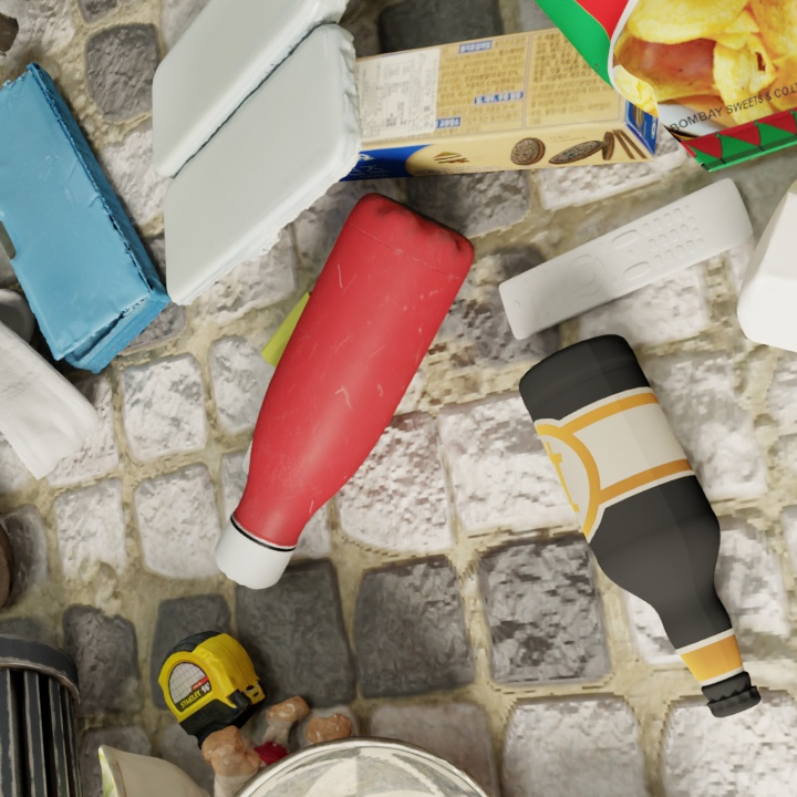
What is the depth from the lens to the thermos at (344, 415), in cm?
58.3
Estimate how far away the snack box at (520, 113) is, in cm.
55.8
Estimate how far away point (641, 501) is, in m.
0.457
